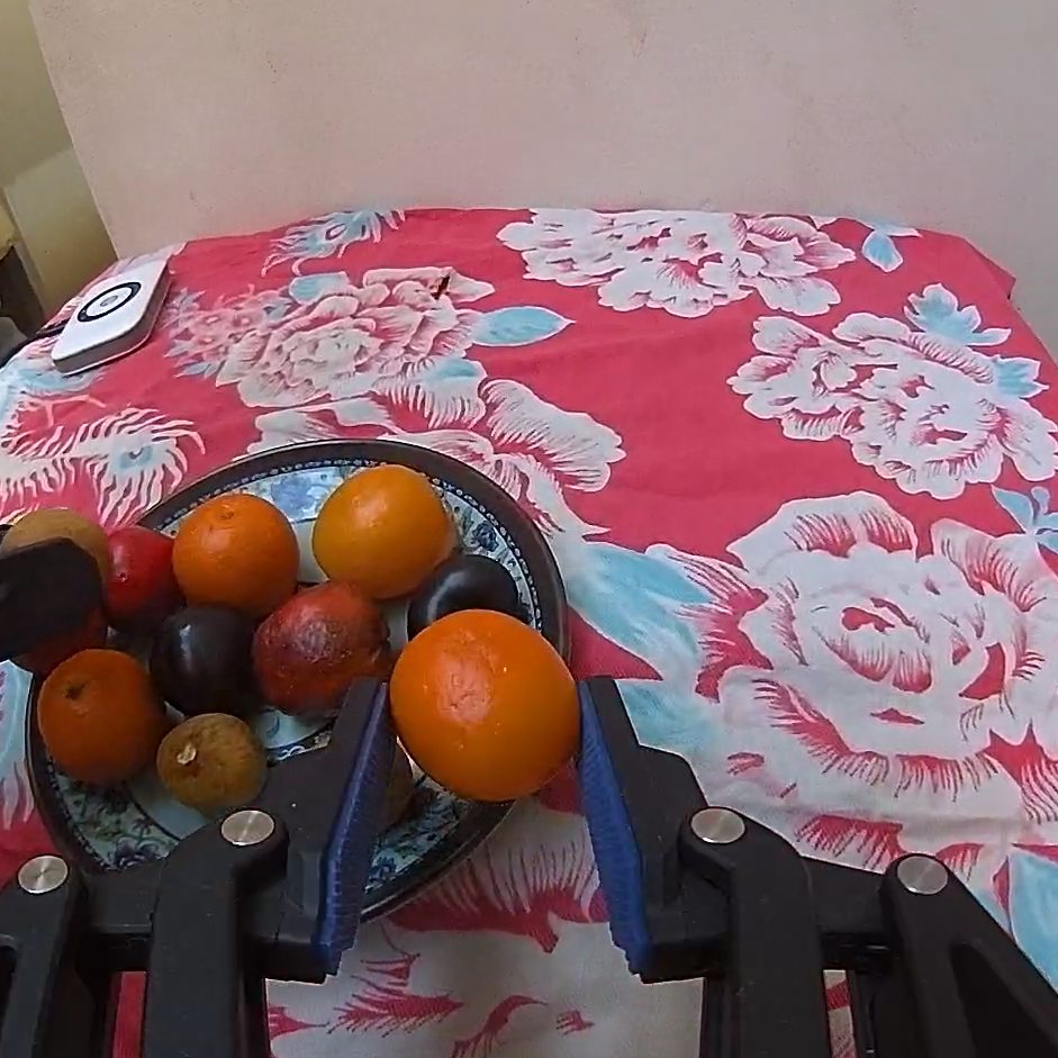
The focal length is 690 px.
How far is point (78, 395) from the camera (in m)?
0.30
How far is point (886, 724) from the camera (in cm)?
13.5
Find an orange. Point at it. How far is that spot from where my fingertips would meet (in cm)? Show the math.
Where the fingertips would meet: at (493, 709), depth ≈ 12.9 cm
Orange: at (484, 702), depth ≈ 10.3 cm
Ahead = object depth - fingertip depth = 10.3 - 12.9 = -2.6 cm
Right of the fingertips ≈ -0.2 cm
Down from the fingertips ≈ -0.9 cm
Distance = √(ahead² + right² + down²) = √((-2.6)² + (-0.2)² + (-0.9)²) = 2.8 cm
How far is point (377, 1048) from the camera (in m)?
0.10
